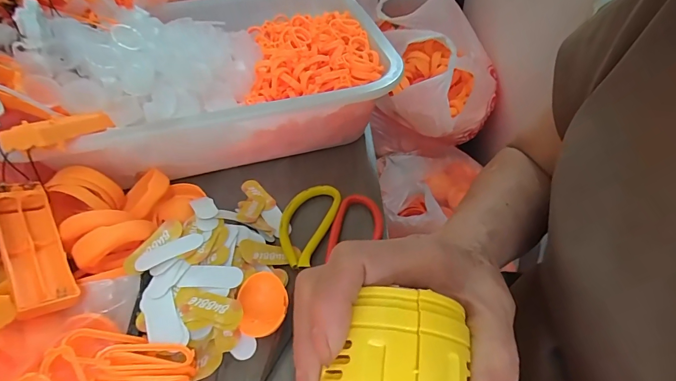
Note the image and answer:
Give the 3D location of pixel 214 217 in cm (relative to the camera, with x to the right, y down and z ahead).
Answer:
(-10.5, 2.2, 31.5)

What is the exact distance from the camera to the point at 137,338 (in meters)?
0.26

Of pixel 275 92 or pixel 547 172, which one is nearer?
pixel 547 172

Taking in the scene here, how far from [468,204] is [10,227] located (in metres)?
0.35

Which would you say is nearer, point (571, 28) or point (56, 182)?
point (56, 182)

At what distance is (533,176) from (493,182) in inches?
1.23

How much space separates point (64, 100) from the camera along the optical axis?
1.099 feet

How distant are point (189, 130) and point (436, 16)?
1.933ft

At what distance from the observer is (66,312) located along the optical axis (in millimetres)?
262

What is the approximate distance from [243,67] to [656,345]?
1.255ft

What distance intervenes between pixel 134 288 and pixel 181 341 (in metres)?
0.06

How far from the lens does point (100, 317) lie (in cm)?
25.3

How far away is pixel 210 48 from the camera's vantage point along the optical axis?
1.246ft

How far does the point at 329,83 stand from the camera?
367 mm

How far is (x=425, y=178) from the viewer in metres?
0.66

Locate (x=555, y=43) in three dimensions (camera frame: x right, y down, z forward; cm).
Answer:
(38.3, -25.8, 62.2)

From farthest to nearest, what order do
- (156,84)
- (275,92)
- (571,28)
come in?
1. (571,28)
2. (275,92)
3. (156,84)

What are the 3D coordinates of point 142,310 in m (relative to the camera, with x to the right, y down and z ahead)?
(-0.140, 0.086, 0.268)

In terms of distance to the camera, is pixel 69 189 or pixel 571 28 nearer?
pixel 69 189

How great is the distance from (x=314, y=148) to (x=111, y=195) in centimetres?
19.7

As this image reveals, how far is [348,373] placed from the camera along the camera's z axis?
0.433 feet

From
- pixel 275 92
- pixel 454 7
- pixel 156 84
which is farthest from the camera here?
pixel 454 7

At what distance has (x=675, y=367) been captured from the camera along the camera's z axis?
0.476 feet
